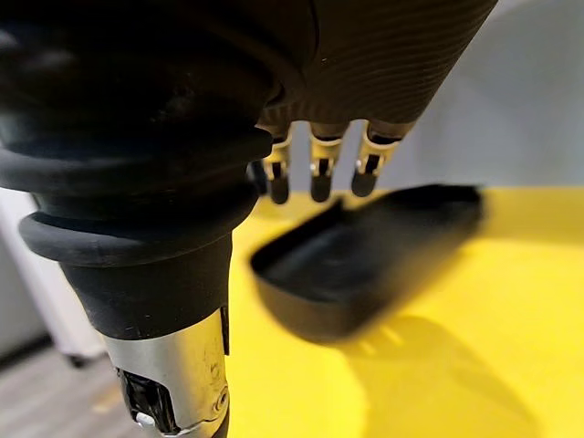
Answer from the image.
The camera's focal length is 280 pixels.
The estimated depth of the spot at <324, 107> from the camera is 3 in.
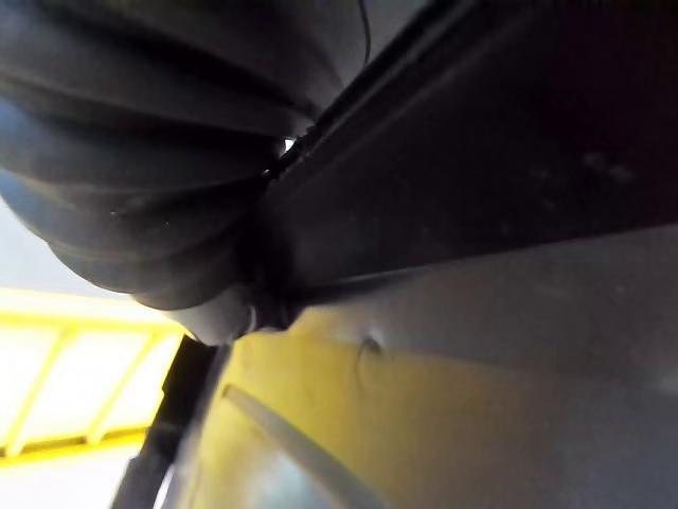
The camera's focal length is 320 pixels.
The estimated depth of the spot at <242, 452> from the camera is 3 in.
